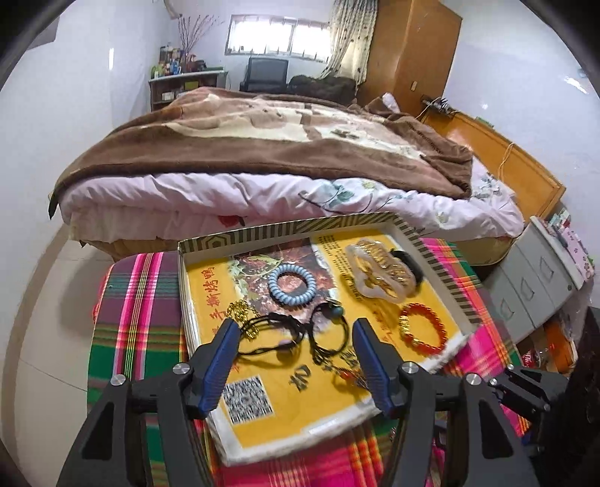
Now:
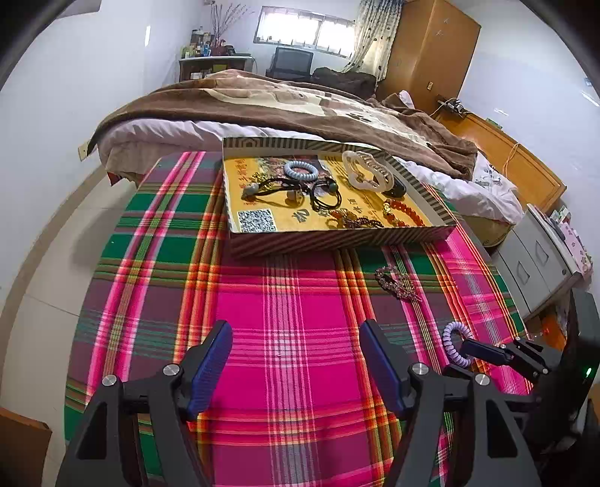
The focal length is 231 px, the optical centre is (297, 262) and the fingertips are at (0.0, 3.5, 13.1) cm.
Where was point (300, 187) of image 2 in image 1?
[295, 323]
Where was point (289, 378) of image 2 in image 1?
out of view
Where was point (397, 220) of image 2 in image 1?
[417, 342]
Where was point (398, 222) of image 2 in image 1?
[418, 345]
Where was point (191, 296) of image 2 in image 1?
out of view
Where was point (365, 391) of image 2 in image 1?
out of view
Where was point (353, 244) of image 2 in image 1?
[368, 416]
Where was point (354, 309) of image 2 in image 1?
[366, 483]
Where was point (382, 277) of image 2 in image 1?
[396, 434]
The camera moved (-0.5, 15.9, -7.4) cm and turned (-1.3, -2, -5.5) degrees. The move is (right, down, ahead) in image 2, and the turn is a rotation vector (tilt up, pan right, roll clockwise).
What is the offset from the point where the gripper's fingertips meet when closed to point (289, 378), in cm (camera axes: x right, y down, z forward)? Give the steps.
Match in image 1: out of view, so can't triangulate
Depth by eye: about 15.5 cm
Right of the camera: about -0.6 cm
Down from the camera: about 8.6 cm
Offset = (right, down, depth) - fingertips = (-0.6, 8.6, 15.5) - (0.0, 3.5, 13.1) = (-0.6, 5.1, 2.4) cm
Between the fingers? no
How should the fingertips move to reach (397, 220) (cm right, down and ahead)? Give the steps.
Match in image 1: (417, 342)
Lens distortion: too large to triangulate
Depth by eye: about 29.8 cm
Right of the camera: about 14.0 cm
Down from the camera: about -5.8 cm
Offset = (right, down, depth) - fingertips = (14.0, -5.8, 29.8) - (0.0, 3.5, 13.1) = (14.0, -9.3, 16.7) cm
Between the fingers? no
